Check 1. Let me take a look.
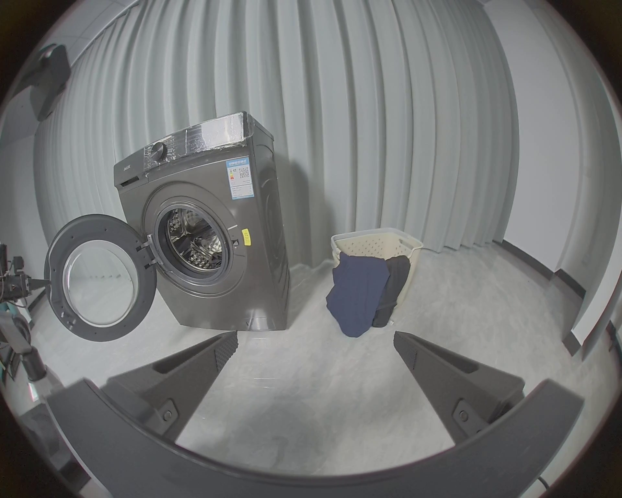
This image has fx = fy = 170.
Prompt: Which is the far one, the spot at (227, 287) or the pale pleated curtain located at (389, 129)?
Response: pale pleated curtain located at (389, 129)

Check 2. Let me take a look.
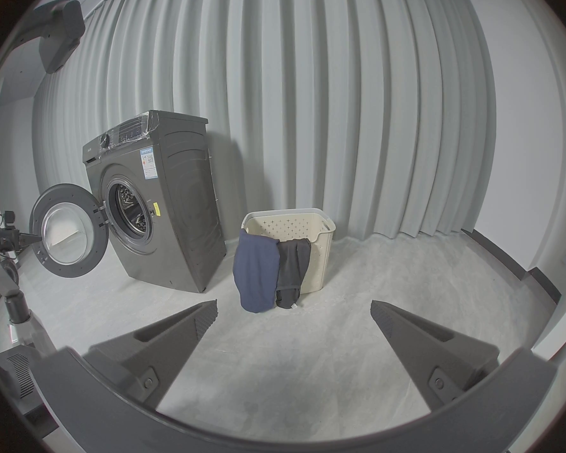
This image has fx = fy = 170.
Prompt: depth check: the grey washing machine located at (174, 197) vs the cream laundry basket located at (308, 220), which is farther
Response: cream laundry basket

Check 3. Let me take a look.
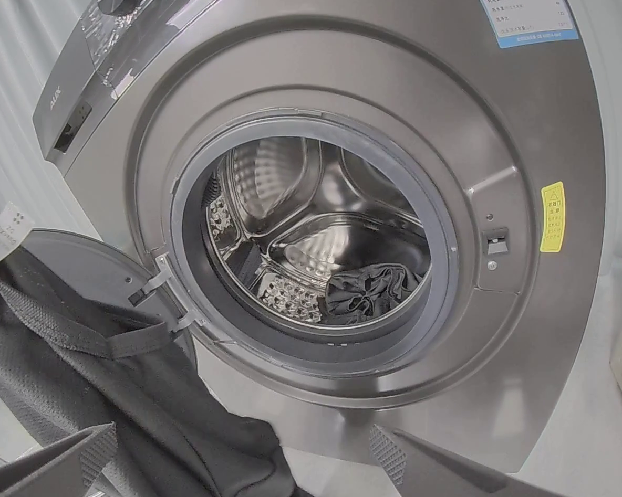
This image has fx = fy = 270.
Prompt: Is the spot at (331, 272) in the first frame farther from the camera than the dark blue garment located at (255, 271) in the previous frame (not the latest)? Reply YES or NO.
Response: YES

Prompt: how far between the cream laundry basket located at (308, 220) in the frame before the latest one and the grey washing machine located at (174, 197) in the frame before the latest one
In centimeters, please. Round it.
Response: 63

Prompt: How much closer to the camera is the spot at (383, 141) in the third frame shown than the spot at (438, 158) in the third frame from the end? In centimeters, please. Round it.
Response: 73

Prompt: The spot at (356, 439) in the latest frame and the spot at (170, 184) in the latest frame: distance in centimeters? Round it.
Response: 49

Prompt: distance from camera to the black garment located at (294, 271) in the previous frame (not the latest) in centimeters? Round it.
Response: 63

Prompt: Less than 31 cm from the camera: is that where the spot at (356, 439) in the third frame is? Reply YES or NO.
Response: NO

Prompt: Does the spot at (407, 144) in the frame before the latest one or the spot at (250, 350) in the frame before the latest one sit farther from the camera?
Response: spot at (407, 144) in the frame before the latest one

